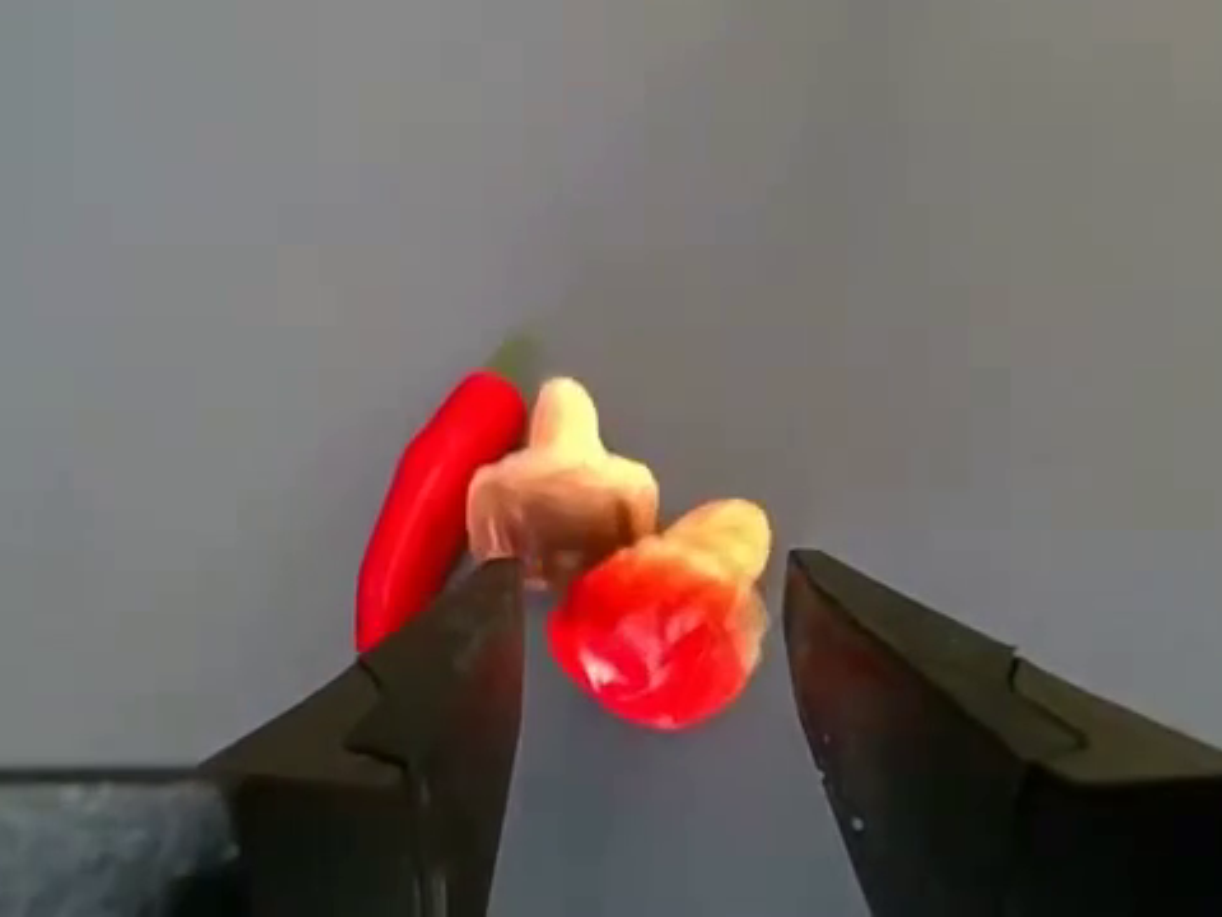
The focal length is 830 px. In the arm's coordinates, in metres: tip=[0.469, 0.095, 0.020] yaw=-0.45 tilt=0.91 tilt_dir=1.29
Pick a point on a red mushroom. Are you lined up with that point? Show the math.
Red mushroom: pixel (655, 625)
Going straight down, the gripper lands at: (642, 596)
Gap right in the image ~ 0.003 m
Gap up in the image ~ -0.005 m
Image right, in the arm's axes = (cos(yaw), sin(yaw)) = (cos(-0.45), sin(-0.45)) = (0.900, -0.435)
Image up, in the arm's axes = (-sin(yaw), cos(yaw)) = (0.435, 0.900)
Move = gap right * image right + gap up * image up = 0.003 * (0.900, -0.435) + (-0.005) * (0.435, 0.900) = (0.001, -0.006) m
Target = tip + move = (0.469, 0.095) + (0.001, -0.006) = (0.470, 0.089) m
Distance to move = sqrt(0.001**2 + (-0.006)**2) = 0.006 m
Lined up (within 0.02 m)? 0.006 < 0.02, so yes
